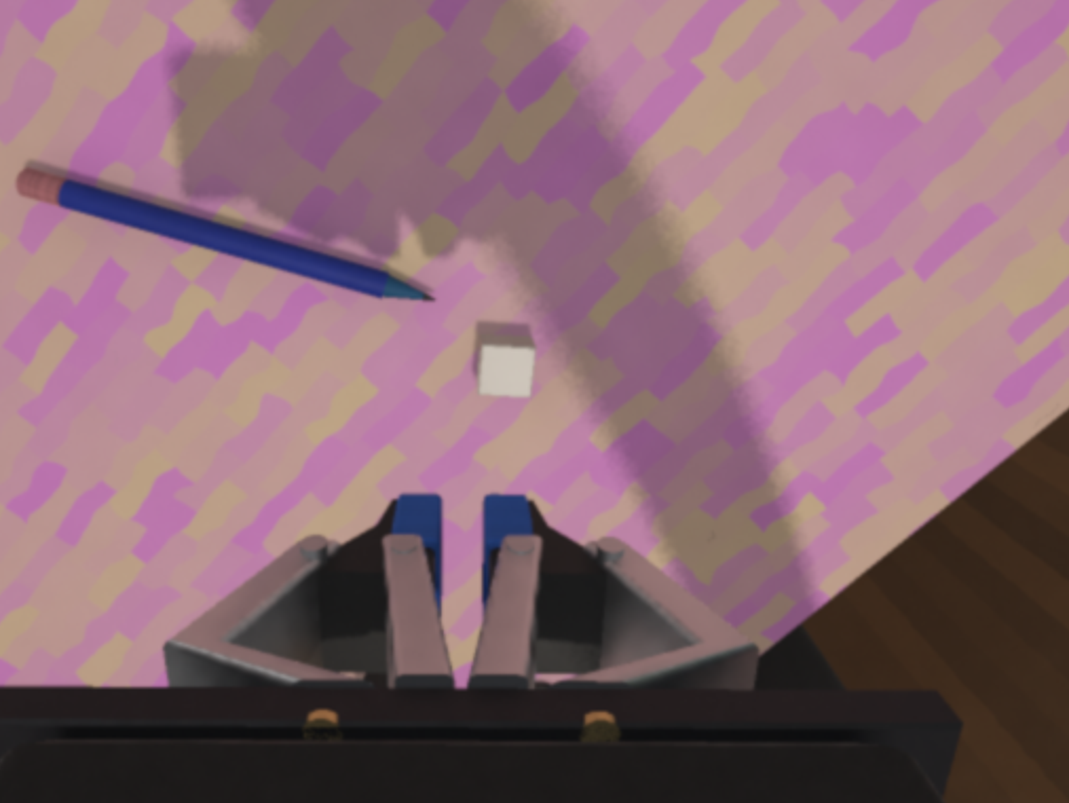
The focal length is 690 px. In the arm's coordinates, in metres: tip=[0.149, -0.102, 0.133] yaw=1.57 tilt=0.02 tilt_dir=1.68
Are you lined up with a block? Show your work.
Block: at (505, 366)
Where the gripper would land: (457, 350)
Gap right in the image ≈ 0.017 m
Gap up in the image ≈ -0.001 m
Image right, in the arm's axes = (cos(yaw), sin(yaw)) = (cos(1.57), sin(1.57)) = (0.001, 1.000)
Image up, in the arm's axes = (-sin(yaw), cos(yaw)) = (-1.000, 0.001)
Move = gap right × image right + gap up × image up = 0.017 × (0.001, 1.000) + (-0.001) × (-1.000, 0.001) = (0.001, 0.017) m
Target = tip + move = (0.149, -0.102) + (0.001, 0.017) = (0.150, -0.085) m
Distance to move = √(0.001² + 0.017²) = 0.017 m
Lined up (within 0.02 m)? 0.017 < 0.02, so yes
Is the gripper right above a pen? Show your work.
Pen: at (212, 235)
Where the gripper would land: (457, 350)
Gap right in the image ≈ -0.080 m
Gap up in the image ≈ 0.043 m
Image right, in the arm's axes = (cos(yaw), sin(yaw)) = (cos(1.57), sin(1.57)) = (0.001, 1.000)
Image up, in the arm's axes = (-sin(yaw), cos(yaw)) = (-1.000, 0.001)
Move = gap right × image right + gap up × image up = -0.080 × (0.001, 1.000) + 0.043 × (-1.000, 0.001) = (-0.043, -0.080) m
Target = tip + move = (0.149, -0.102) + (-0.043, -0.080) = (0.106, -0.182) m
Distance to move = √((-0.043)² + (-0.080)²) = 0.091 m
Lined up (within 0.02 m)? 0.091 ≥ 0.02, so no
